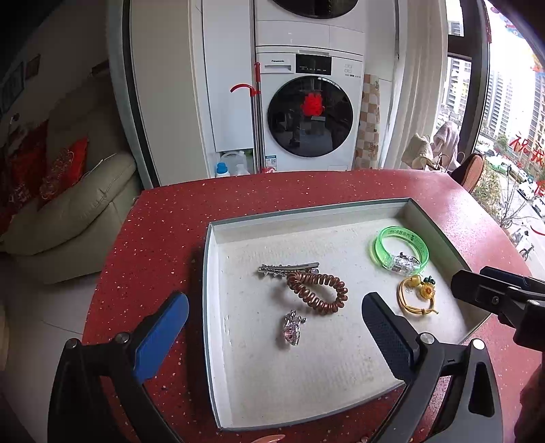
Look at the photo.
1. How far is the washing machine near [308, 112] from where the picture was taken, in centimetres? Tell me briefly.
About 100.8 cm from the camera.
2. What's the 3D distance the washing machine near [308, 112] to the silver hair clip near [288, 268], in centimetres? Tell me briefly.
Approximately 106.7 cm.
3. Compute the depth of the red speckled table near [153, 239] in camera coordinates. Use centimetres. Tell me briefly.
27.2 cm, roughly.
4. For this image, determine the depth of pixel [215, 329]. Use centimetres. Tell me briefly.
17.4 cm from the camera.
5. Tell me the distance between the camera and the sunflower charm near [417, 296]. Use centimetres. Tell me briefly.
Roughly 18.7 cm.
6. How far back from the lens is the silver hair clip near [288, 268], in centimetres? Tell me briefly.
It's roughly 21.7 cm from the lens.
